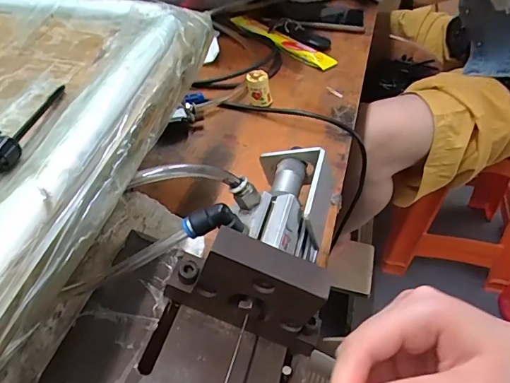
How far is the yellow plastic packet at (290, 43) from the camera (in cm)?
66.0
